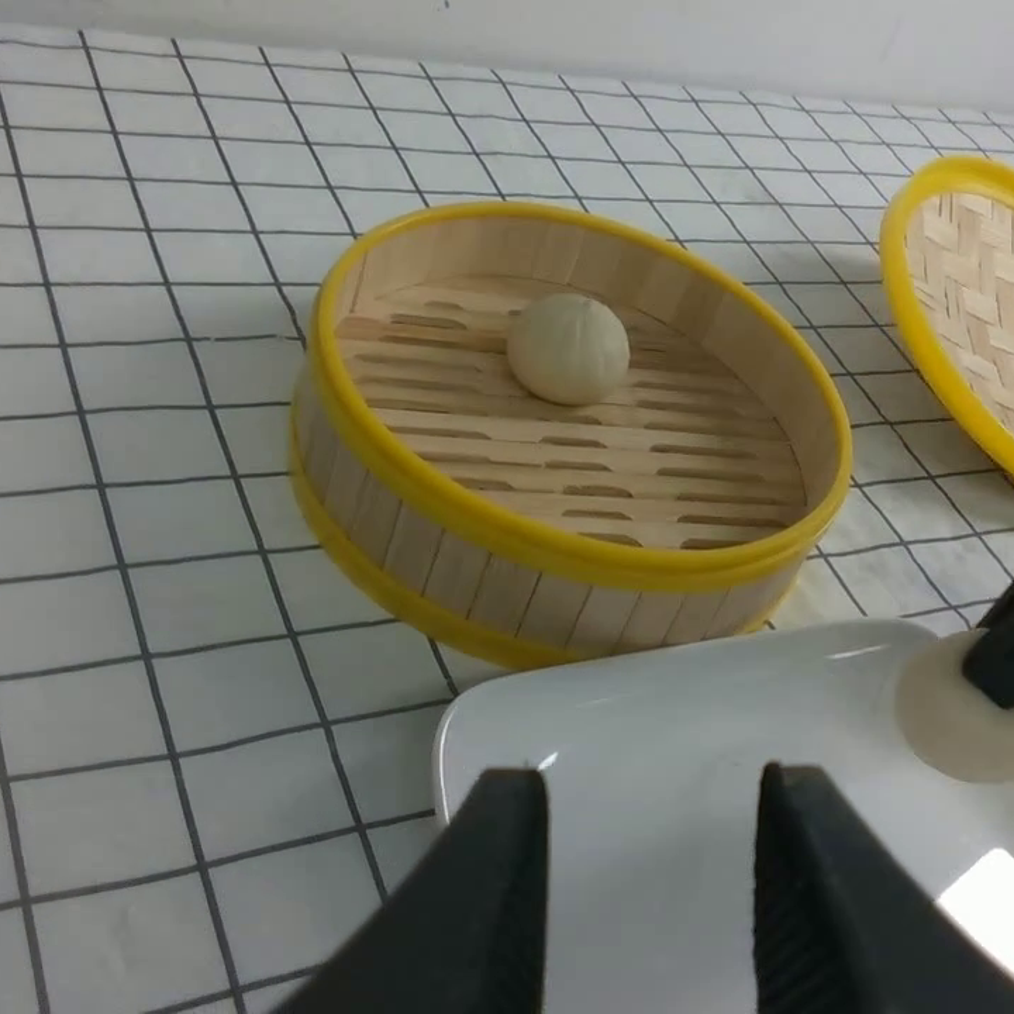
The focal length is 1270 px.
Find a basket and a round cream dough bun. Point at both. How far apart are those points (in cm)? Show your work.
Basket: pixel (445, 490), depth ≈ 42.3 cm
Round cream dough bun: pixel (983, 741), depth ≈ 43.9 cm
Difference in the image plane ≈ 20.3 cm
Depth difference = 43.9 - 42.3 = 1.6 cm
Straight-line distance = sqrt(difference in the image plane^2 + depth difference^2) = sqrt(20.3^2 + 1.6^2) = 20.4 cm
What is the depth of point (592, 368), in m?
0.53
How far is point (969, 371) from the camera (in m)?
0.66
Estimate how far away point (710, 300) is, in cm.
58.4
